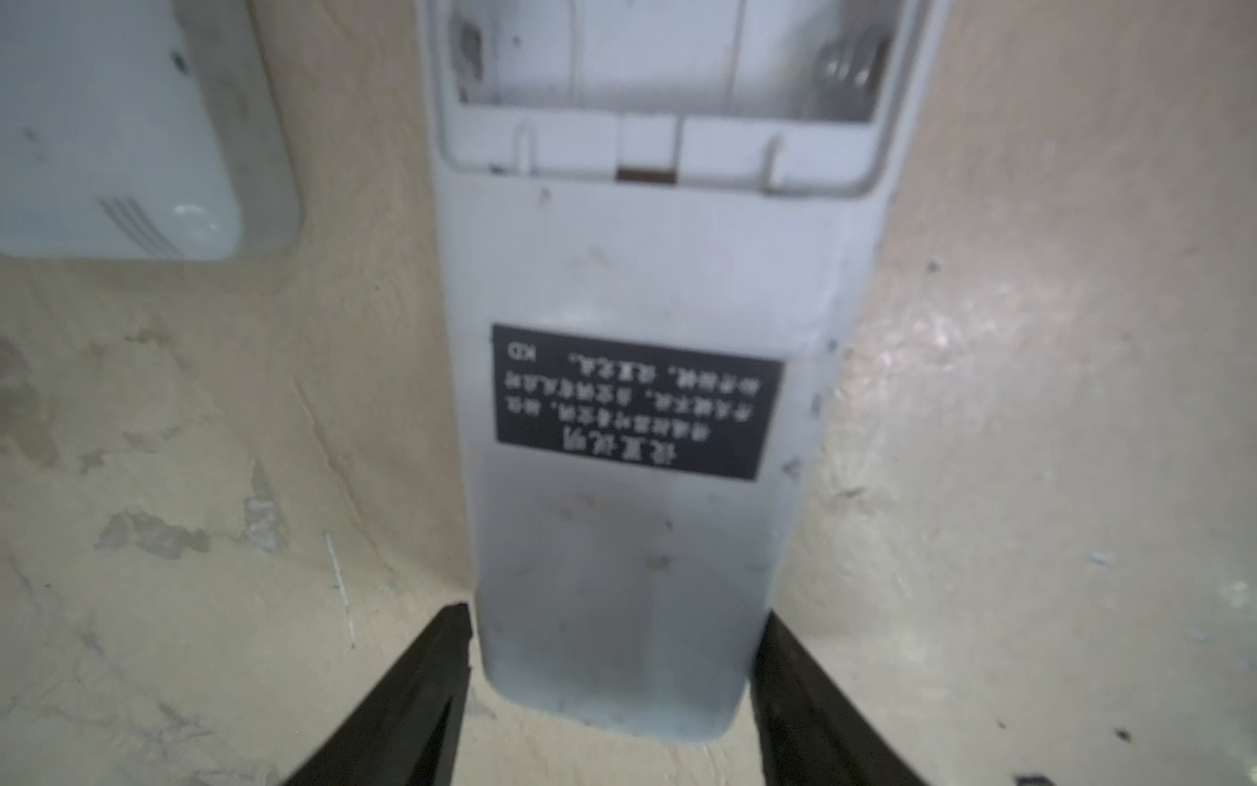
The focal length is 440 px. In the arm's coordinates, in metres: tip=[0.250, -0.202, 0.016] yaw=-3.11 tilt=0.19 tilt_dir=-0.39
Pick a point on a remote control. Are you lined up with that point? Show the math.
Remote control: at (633, 409)
Spot straight below the gripper: (599, 633)
Gap right in the picture ≈ 0.008 m
Gap up in the picture ≈ 0.058 m
Picture right, in the arm's axes = (cos(yaw), sin(yaw)) = (cos(-3.11), sin(-3.11)) = (-1.000, -0.032)
Picture up, in the arm's axes = (-sin(yaw), cos(yaw)) = (0.032, -1.000)
Move = gap right × picture right + gap up × picture up = 0.008 × (-1.000, -0.032) + 0.058 × (0.032, -1.000) = (-0.006, -0.058) m
Goal = tip + move = (0.250, -0.202) + (-0.006, -0.058) = (0.244, -0.260) m
Distance to move = √((-0.006)² + (-0.058)²) = 0.058 m
Lined up (within 0.02 m)? 0.058 ≥ 0.02, so no
